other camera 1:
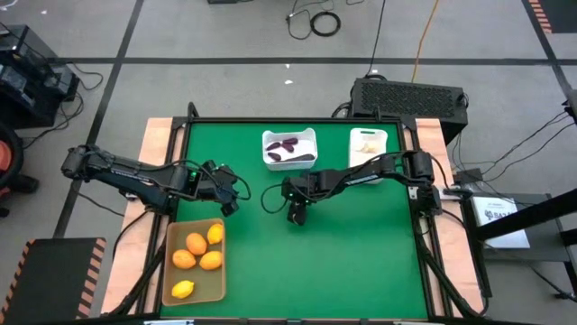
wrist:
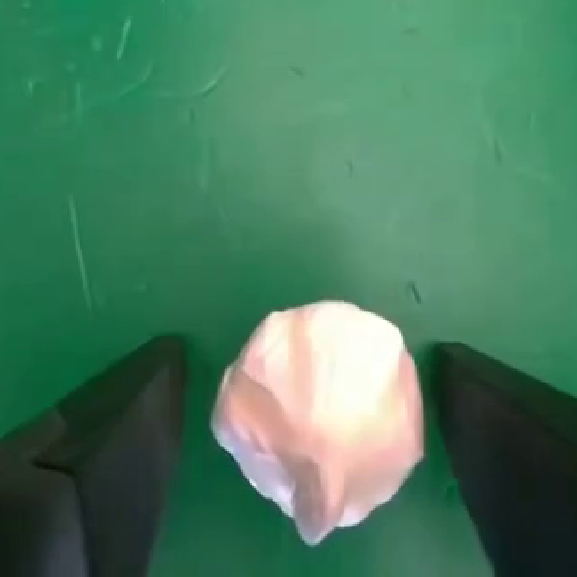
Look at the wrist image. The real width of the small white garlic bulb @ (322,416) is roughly 3 cm.
